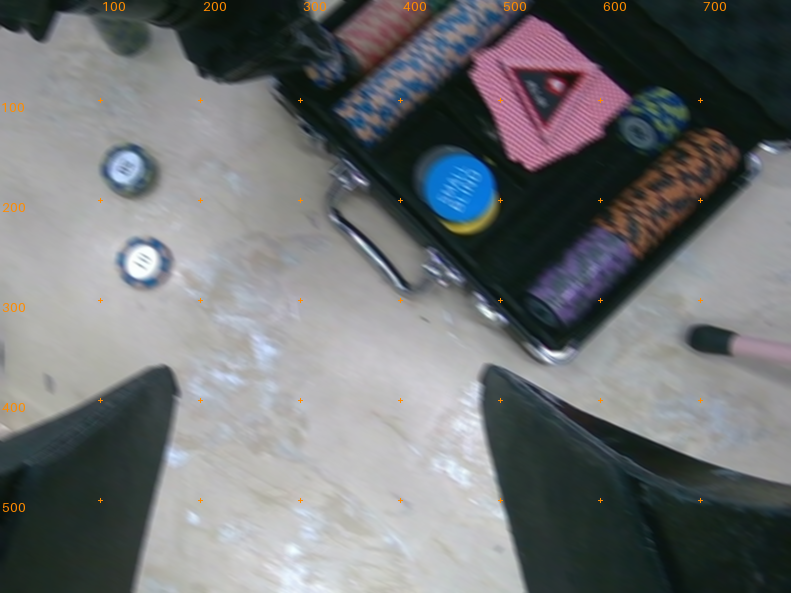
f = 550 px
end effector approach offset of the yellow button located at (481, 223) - 241 millimetres
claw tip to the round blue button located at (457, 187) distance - 290 millimetres
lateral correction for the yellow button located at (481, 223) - right: 113 millimetres
